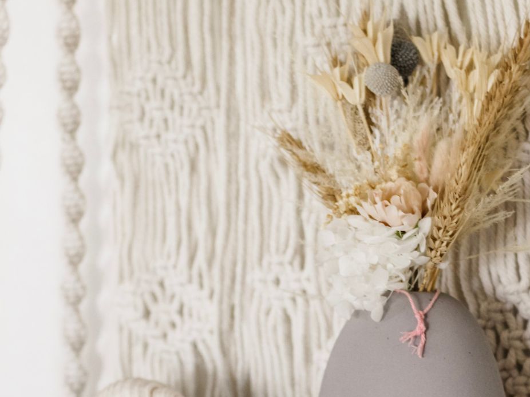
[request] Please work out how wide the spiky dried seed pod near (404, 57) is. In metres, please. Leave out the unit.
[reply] 0.02
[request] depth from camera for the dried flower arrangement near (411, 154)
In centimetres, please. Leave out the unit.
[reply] 74
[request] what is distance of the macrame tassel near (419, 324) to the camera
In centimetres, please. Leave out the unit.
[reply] 73
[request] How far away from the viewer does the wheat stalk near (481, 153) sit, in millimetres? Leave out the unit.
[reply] 729
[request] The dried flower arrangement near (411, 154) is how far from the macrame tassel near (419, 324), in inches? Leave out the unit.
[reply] 4
